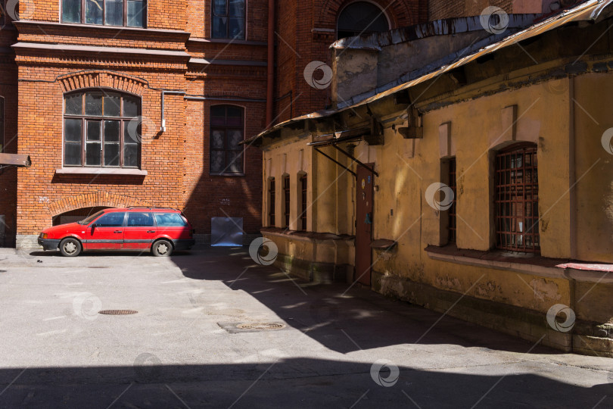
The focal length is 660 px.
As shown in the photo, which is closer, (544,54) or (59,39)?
(544,54)

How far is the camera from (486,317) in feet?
30.1

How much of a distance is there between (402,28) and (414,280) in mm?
6290

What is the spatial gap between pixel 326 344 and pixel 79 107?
18.5m

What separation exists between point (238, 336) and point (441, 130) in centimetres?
466

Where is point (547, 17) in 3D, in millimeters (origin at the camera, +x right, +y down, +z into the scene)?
(4250, -3289, 11570)

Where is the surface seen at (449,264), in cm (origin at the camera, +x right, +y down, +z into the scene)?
(224, 94, 1030)

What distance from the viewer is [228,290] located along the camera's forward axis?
13492mm

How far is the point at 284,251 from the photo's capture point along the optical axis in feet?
59.9

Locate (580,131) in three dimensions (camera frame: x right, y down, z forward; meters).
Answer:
(3.19, -0.85, 7.64)

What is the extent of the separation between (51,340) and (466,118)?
6549mm

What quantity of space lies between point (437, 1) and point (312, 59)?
487 centimetres

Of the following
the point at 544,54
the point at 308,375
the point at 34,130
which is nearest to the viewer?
the point at 308,375

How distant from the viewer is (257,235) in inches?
1036

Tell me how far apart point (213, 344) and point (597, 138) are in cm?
515

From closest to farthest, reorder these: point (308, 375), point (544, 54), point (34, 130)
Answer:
point (308, 375), point (544, 54), point (34, 130)

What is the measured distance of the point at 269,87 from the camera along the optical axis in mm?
25734

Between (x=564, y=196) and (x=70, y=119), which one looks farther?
(x=70, y=119)

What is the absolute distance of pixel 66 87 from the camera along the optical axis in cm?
2345

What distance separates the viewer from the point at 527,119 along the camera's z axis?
8.42 m

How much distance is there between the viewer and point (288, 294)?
1298cm

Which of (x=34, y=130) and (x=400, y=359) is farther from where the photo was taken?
(x=34, y=130)

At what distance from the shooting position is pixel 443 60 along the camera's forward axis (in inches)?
542
